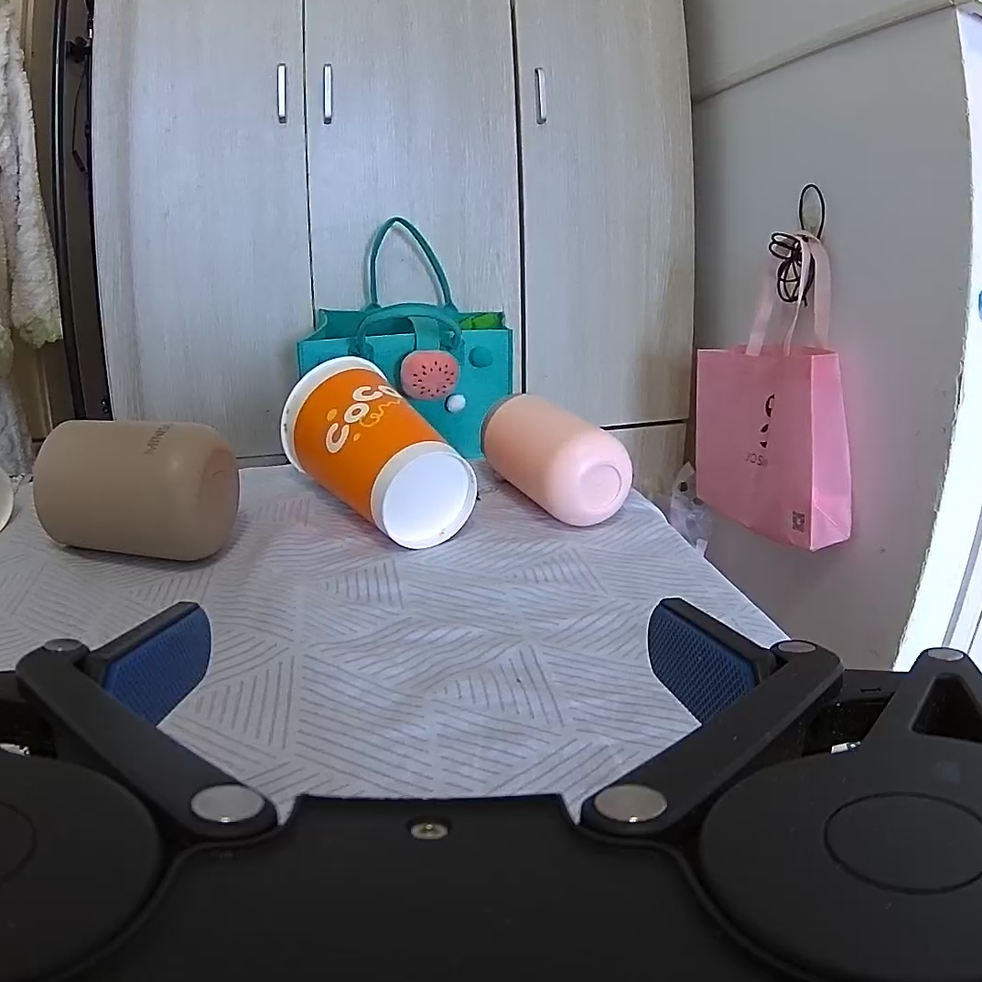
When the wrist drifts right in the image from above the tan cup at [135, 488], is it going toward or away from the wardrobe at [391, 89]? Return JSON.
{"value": "toward"}

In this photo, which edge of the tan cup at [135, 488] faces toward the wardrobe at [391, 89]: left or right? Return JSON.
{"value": "right"}

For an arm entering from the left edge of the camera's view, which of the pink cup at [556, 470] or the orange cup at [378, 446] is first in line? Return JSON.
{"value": "the orange cup"}

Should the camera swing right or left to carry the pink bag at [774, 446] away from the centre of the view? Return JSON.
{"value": "left"}

